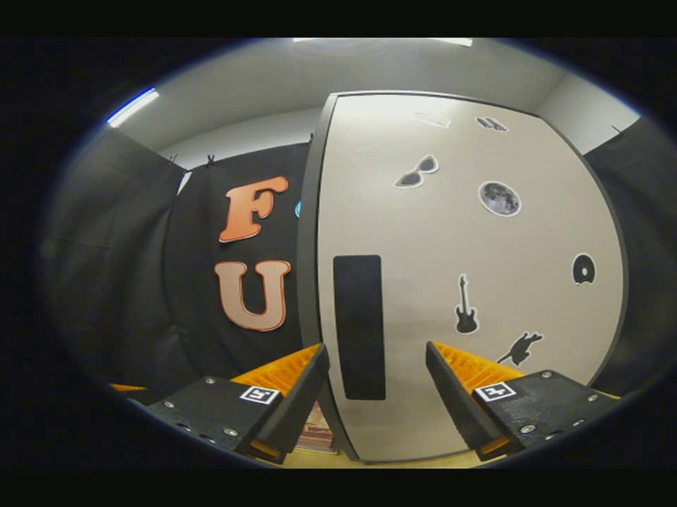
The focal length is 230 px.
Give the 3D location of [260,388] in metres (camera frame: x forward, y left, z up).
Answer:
(0.076, 0.037, -0.064)

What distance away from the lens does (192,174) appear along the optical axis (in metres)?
0.752

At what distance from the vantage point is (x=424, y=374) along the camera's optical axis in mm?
159

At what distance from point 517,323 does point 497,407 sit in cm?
15.7

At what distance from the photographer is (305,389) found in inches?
3.70

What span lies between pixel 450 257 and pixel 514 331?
0.107 meters

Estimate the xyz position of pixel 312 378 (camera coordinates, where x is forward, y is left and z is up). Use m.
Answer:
(0.110, 0.018, -0.081)

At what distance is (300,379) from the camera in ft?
0.318

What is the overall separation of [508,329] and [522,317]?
0.020 m

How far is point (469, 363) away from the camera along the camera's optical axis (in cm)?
9.5

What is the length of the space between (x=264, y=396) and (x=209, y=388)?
2.6 cm

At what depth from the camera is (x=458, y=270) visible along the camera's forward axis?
175 millimetres

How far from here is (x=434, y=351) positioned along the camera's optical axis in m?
0.124

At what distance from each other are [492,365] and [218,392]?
0.134 metres

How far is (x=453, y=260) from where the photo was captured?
6.99 inches

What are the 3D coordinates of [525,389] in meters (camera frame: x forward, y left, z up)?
(0.048, -0.070, -0.062)

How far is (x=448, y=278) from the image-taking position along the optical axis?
175 mm
